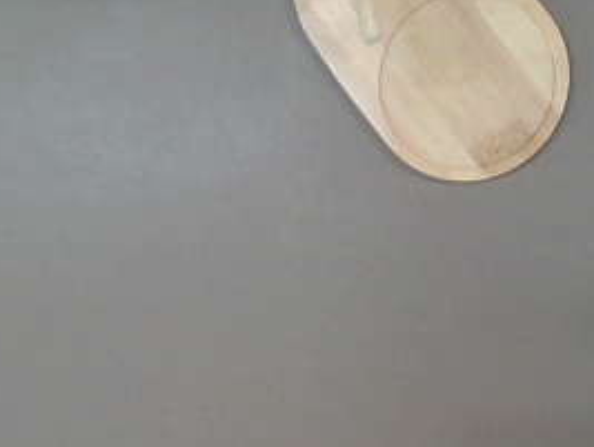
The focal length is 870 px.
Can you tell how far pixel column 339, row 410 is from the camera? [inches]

25 inches

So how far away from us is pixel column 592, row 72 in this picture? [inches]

24 inches

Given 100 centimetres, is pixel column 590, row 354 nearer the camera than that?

Yes

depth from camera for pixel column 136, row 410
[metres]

0.65 metres

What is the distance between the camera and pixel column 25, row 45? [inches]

26 inches

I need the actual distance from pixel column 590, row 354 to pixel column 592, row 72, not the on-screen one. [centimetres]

20 centimetres

